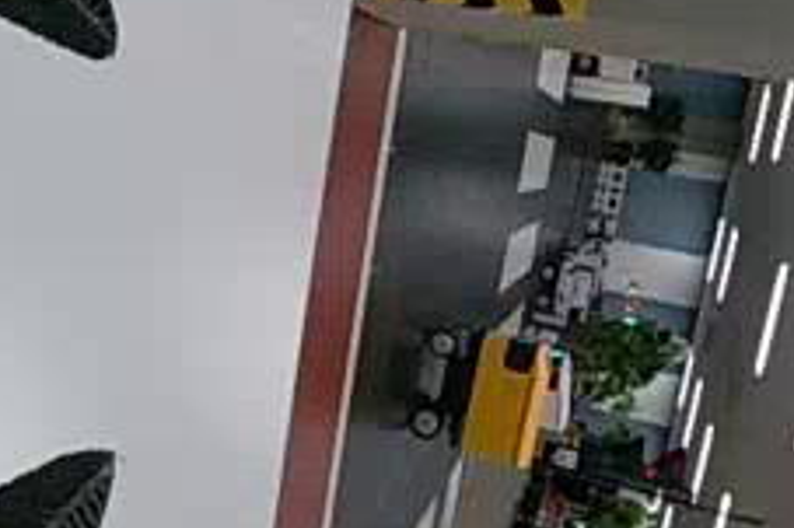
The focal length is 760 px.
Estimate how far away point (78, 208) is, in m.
0.339
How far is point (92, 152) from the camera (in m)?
0.340
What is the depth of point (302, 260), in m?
0.580
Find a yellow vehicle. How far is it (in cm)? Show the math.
Pixel: (515, 361)
Opposite edges: (496, 459), (520, 339)
Apparent span = √((520 - 496)² + (459 - 339)²) = 122 px
True span ≈ 70.8 cm
Depth = focal length · true span / apparent span = 760 · 70.8 / 122 = 441.0 cm
